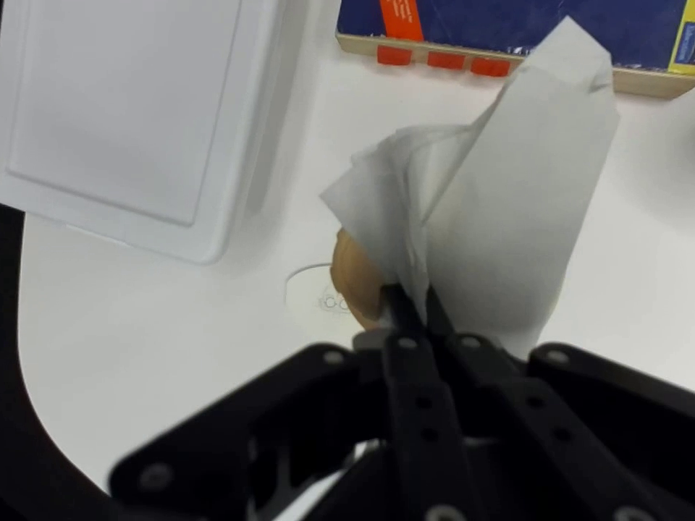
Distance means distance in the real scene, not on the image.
the point at (515, 100) → the point at (68, 386) length: 52.9 centimeters
straight-line distance the point at (412, 488) to the point at (82, 204): 35.6 centimeters
proximity winner the point at (515, 100) vs the point at (68, 386): the point at (515, 100)
foreground pick, the point at (412, 488) vs the point at (401, 391): the point at (412, 488)
point-to-point distance the point at (49, 122)–the point at (389, 377): 35.6 centimeters
sensor-to-point at (49, 122) distance: 36.2 centimeters
